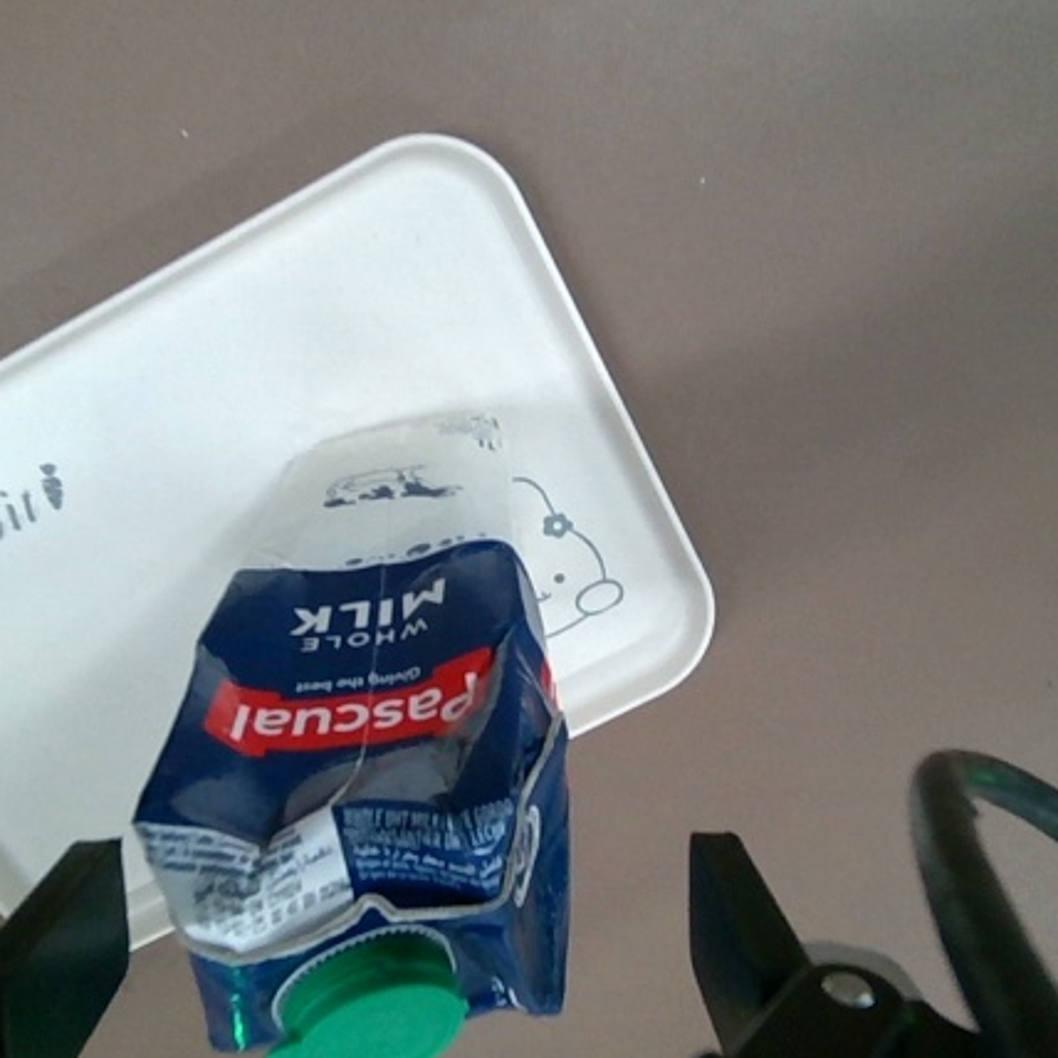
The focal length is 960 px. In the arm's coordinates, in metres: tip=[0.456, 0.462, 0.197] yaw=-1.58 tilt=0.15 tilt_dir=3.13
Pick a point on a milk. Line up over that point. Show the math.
Milk: at (376, 770)
Where the gripper would land: (407, 851)
Gap right in the image ≈ -0.005 m
Gap up in the image ≈ 0.015 m
Image right, in the arm's axes = (cos(yaw), sin(yaw)) = (cos(-1.58), sin(-1.58)) = (-0.009, -1.000)
Image up, in the arm's axes = (-sin(yaw), cos(yaw)) = (1.000, -0.009)
Move = gap right · image right + gap up · image up = -0.005 · (-0.009, -1.000) + 0.015 · (1.000, -0.009) = (0.015, 0.005) m
New position = tip + move = (0.456, 0.462) + (0.015, 0.005) = (0.471, 0.467) m
Length of the move = √(0.015² + 0.005²) = 0.016 m
Already lined up (within 0.02 m)? 0.016 < 0.02, so yes
